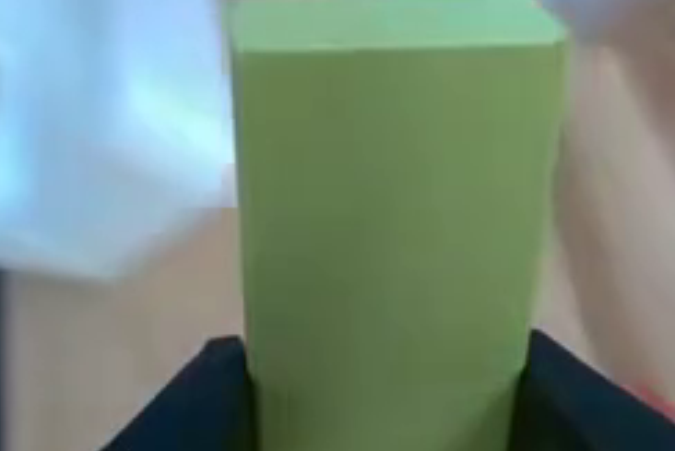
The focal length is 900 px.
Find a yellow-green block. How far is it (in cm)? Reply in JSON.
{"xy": [396, 84], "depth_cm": 8.1}
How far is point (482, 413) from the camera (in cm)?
9.7
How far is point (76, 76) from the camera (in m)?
0.52
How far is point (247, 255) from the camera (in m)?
0.09
